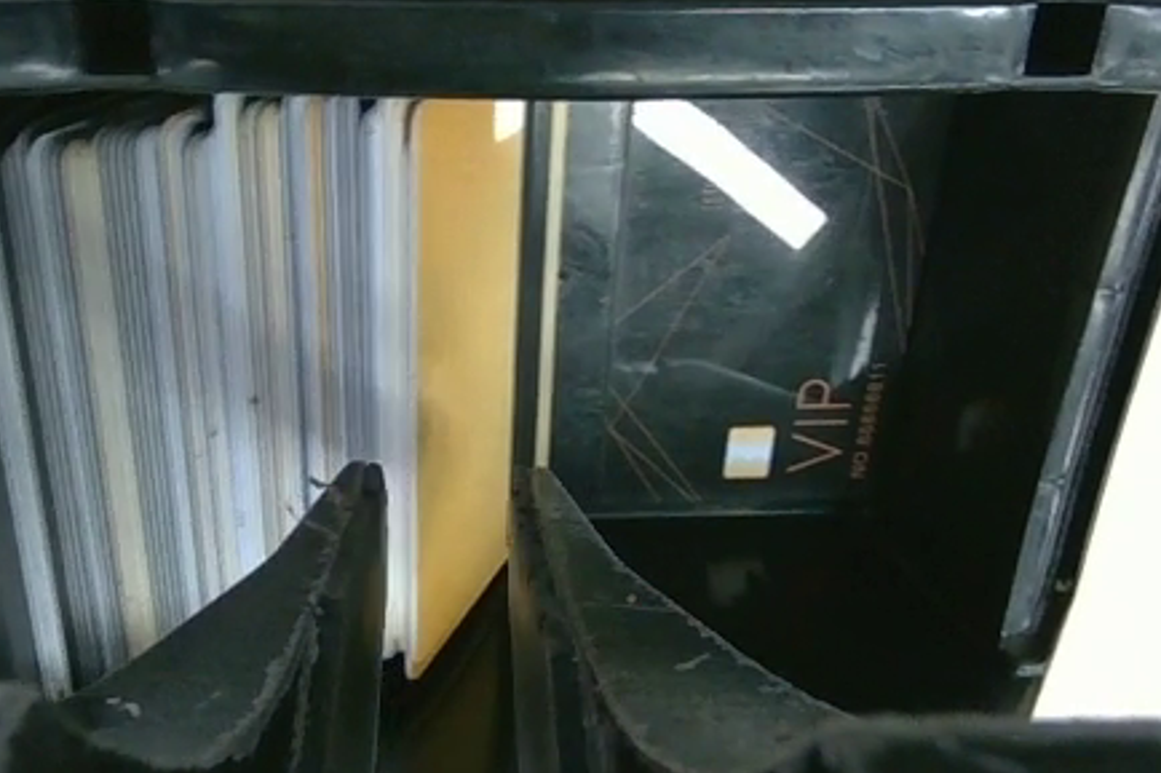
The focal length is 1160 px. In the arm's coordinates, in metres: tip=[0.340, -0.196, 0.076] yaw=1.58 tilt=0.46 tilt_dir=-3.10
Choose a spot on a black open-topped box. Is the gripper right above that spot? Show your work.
Black open-topped box: at (825, 378)
Where the gripper would land: (448, 447)
Offset right in the image ≈ 0.069 m
Offset up in the image ≈ -0.012 m, after correcting for the viewing angle (in raw pixels, the point is above the landing spot)
Image right, in the arm's axes = (cos(yaw), sin(yaw)) = (cos(1.58), sin(1.58)) = (-0.009, 1.000)
Image up, in the arm's axes = (-sin(yaw), cos(yaw)) = (-1.000, -0.009)
Move = offset right * image right + offset up * image up = 0.069 * (-0.009, 1.000) + (-0.012) * (-1.000, -0.009) = (0.011, 0.069) m
Target = tip + move = (0.340, -0.196) + (0.011, 0.069) = (0.351, -0.127) m
Distance to move = sqrt(0.011^2 + 0.069^2) = 0.070 m
Lined up (within 0.02 m)? 0.070 >= 0.02, so no
